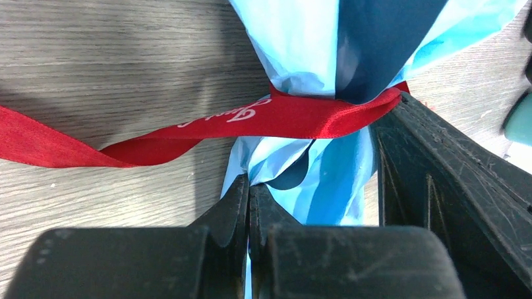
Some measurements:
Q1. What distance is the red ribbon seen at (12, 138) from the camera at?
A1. roughly 10.6 cm

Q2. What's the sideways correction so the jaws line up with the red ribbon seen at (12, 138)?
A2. 8.7 cm left

